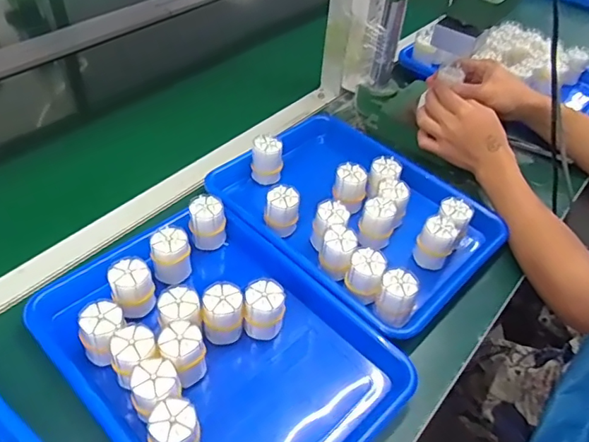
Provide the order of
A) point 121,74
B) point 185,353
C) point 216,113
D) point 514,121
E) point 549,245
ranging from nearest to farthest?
point 185,353
point 549,245
point 514,121
point 216,113
point 121,74

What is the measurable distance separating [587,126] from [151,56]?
153.9cm

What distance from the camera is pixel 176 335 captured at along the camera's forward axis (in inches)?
17.96

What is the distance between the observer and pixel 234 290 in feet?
1.625

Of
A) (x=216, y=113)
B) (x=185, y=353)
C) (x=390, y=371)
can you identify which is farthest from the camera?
(x=216, y=113)

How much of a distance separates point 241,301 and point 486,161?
0.393 m

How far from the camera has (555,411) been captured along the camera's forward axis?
0.684 meters

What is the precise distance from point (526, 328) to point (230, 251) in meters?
0.613

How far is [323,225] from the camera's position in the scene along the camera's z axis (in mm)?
575

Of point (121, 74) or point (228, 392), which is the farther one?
point (121, 74)

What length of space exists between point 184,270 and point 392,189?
26.7 cm

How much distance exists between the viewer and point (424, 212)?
0.676m

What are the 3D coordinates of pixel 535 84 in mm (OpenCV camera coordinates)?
(408, -231, 850)

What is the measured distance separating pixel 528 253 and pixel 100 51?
1.654 m

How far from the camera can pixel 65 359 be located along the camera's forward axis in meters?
0.470

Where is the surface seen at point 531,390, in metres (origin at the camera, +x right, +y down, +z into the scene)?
(0.339, 0.243, 0.719)

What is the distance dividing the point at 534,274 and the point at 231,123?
0.690 metres

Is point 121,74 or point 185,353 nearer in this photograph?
point 185,353

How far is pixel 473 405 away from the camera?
29.93 inches

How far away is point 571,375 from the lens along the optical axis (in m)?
0.666

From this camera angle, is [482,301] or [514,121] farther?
[514,121]

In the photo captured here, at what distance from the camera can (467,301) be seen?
68.1 cm

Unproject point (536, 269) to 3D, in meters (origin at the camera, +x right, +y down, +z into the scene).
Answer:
(0.287, 0.057, 0.595)
